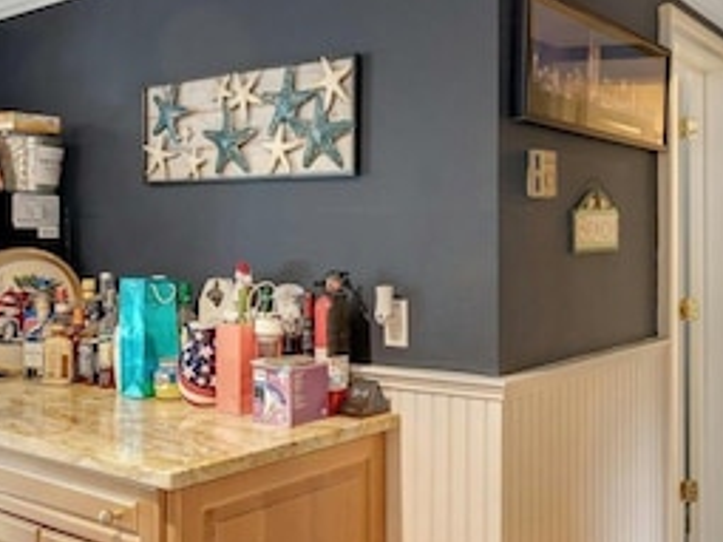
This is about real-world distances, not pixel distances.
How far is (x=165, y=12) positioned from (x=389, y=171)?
105cm

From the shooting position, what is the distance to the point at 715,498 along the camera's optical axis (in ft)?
10.9

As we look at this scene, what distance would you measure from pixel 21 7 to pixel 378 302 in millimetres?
1994

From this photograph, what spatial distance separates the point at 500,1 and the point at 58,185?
179 centimetres

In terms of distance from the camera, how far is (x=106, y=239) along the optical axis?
2.95 metres

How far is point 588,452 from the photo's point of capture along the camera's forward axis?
7.43 feet

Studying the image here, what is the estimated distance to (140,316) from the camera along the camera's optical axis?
7.93 feet

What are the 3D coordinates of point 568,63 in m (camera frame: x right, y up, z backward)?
(0.53, 0.53, -2.09)

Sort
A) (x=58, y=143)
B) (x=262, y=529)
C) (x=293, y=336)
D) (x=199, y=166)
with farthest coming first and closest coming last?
(x=58, y=143) → (x=199, y=166) → (x=293, y=336) → (x=262, y=529)

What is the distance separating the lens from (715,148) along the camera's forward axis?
3.24 meters

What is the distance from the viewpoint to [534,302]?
2.06 metres

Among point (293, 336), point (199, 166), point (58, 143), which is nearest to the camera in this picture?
point (293, 336)

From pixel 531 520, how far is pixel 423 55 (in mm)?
1172

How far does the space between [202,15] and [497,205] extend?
1191 mm

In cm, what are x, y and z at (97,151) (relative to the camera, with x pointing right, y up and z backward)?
(-86, 40, -297)

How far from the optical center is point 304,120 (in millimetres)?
2293

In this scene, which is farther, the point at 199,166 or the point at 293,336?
the point at 199,166

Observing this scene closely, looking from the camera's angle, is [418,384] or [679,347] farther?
[679,347]

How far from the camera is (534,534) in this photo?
2047mm

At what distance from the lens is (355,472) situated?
2054 mm

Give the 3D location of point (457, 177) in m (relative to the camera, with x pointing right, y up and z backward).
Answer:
(0.24, 0.22, -1.99)

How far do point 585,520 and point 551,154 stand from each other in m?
1.01
